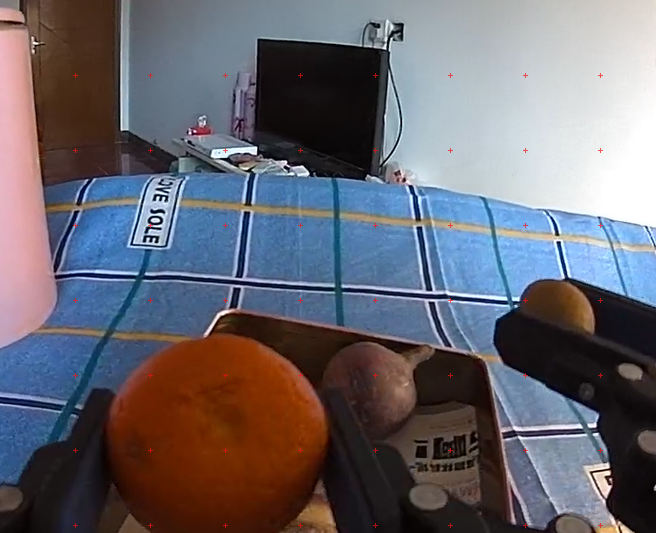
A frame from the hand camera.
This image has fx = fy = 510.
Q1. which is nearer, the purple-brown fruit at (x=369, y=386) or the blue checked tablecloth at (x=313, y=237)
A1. the purple-brown fruit

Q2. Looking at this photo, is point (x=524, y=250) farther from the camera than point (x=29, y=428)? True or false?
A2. true

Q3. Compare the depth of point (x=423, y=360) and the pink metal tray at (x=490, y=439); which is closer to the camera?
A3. the pink metal tray at (x=490, y=439)

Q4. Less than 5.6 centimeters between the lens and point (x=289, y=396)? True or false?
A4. false

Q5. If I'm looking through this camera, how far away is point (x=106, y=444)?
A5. 9 centimeters

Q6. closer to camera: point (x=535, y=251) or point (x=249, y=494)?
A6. point (x=249, y=494)

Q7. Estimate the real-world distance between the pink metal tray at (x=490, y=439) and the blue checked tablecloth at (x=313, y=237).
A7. 25 centimeters

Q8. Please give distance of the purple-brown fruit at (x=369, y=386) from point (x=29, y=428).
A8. 17 centimeters

